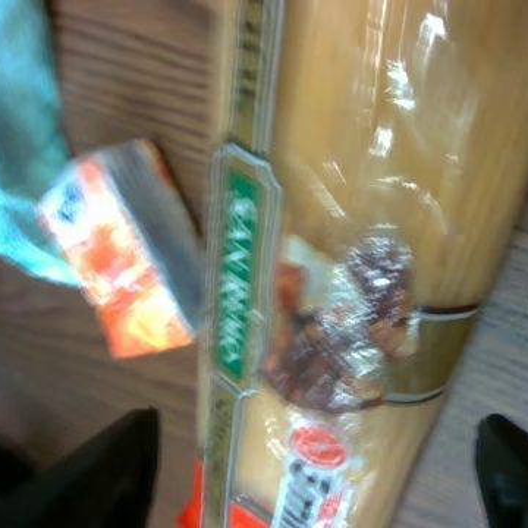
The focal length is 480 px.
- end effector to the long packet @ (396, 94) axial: 25 millimeters
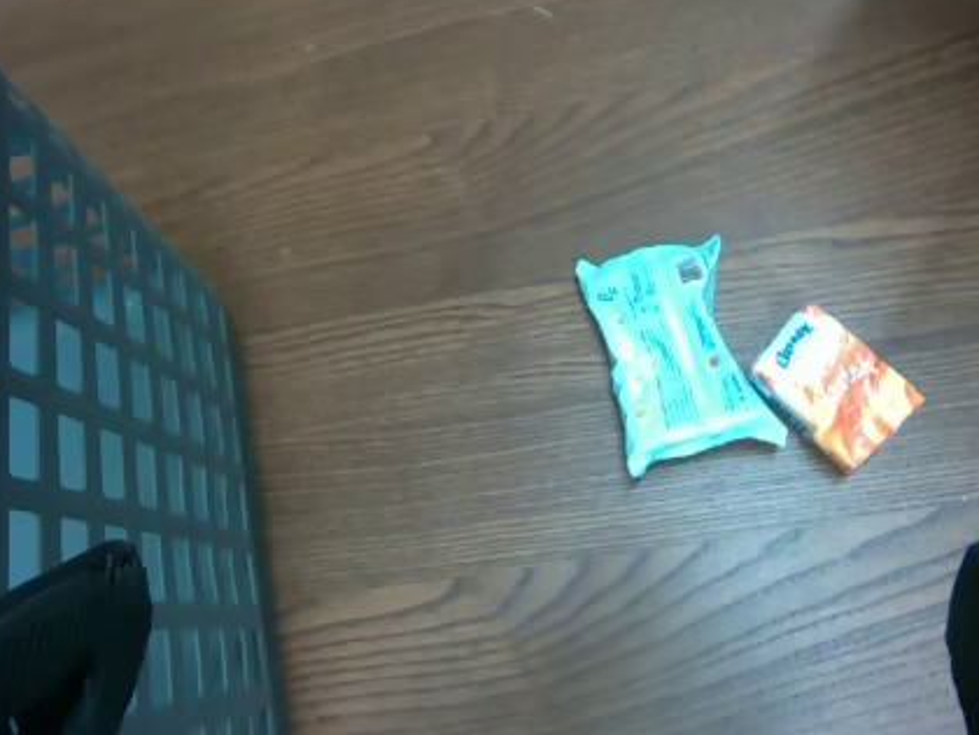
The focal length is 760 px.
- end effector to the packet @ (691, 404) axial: 261 millimeters
